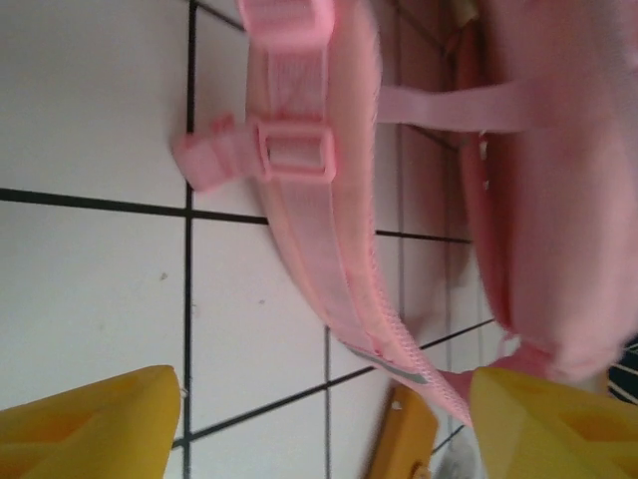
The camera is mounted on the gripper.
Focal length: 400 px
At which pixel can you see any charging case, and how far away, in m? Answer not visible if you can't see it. not visible
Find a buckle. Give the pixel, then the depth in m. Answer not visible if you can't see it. (294, 150), 0.145 m
